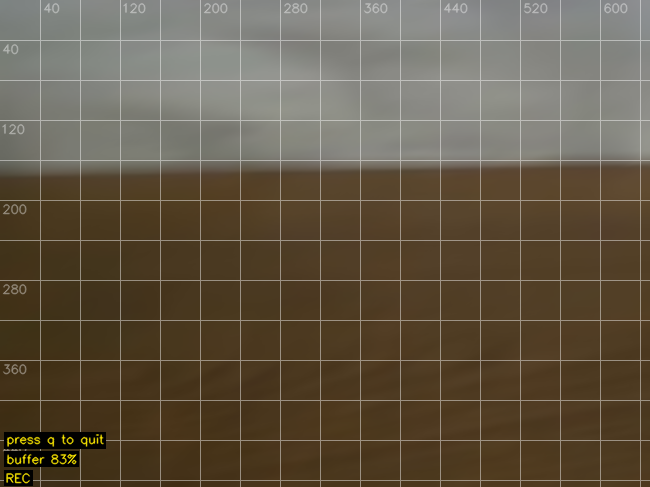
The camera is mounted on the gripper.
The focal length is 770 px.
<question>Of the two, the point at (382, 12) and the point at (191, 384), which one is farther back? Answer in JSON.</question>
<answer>{"result": "point at (382, 12)"}</answer>
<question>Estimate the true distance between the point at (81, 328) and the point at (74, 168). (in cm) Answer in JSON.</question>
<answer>{"result_cm": 24.7}</answer>
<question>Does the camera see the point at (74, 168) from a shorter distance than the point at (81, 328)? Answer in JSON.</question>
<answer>{"result": false}</answer>
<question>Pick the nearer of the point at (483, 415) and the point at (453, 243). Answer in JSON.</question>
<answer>{"result": "point at (483, 415)"}</answer>
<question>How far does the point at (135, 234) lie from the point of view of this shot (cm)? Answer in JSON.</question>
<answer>{"result_cm": 54.9}</answer>
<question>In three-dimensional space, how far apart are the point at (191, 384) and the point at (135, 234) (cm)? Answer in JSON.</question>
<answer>{"result_cm": 18.0}</answer>
